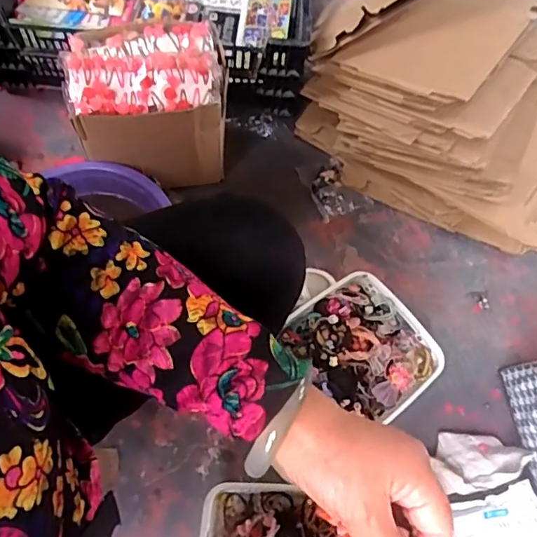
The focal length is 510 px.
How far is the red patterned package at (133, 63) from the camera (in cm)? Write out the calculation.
Edges: (65, 75), (223, 62)
Real size ≈ 23.7 cm
Size in pixels = √((223 − 65)² + (75 − 62)²) = 159 px
Depth = focal length × real size ÷ size in pixels = 510 × 23.7 ÷ 159 = 76.0 cm
